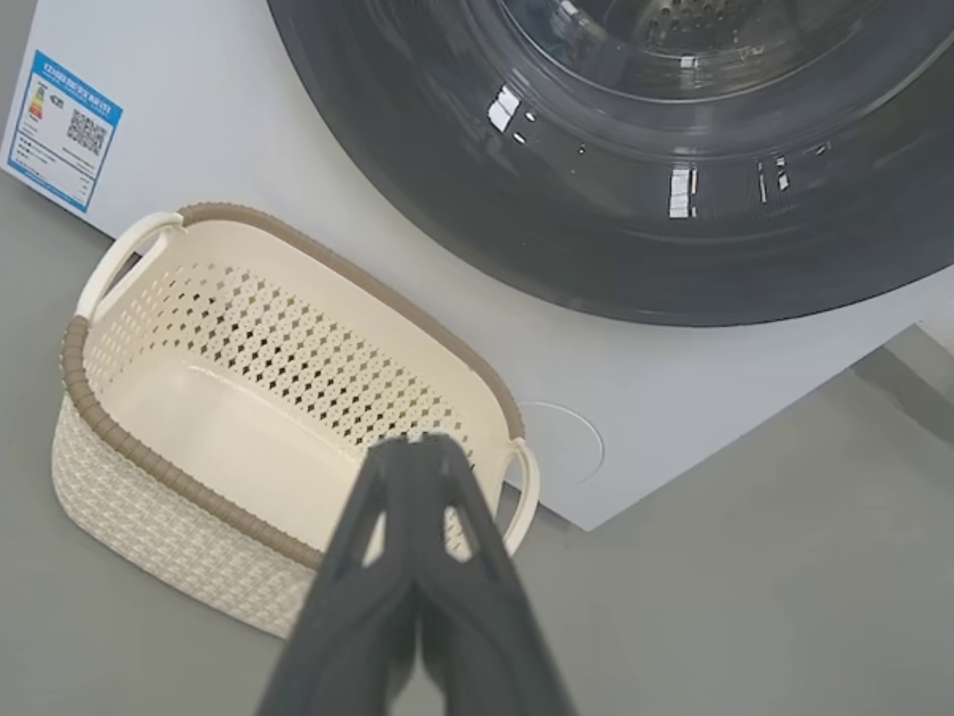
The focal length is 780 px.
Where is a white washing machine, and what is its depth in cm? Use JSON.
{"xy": [673, 46], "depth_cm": 45.3}
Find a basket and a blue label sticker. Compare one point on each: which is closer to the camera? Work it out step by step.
Basket: at (251, 361), depth ≈ 61.2 cm
Blue label sticker: at (67, 123), depth ≈ 54.7 cm
Comparison: 54.7 < 61.2
Closer: blue label sticker
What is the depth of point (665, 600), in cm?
73.8
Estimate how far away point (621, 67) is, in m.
0.468
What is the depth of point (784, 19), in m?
0.425
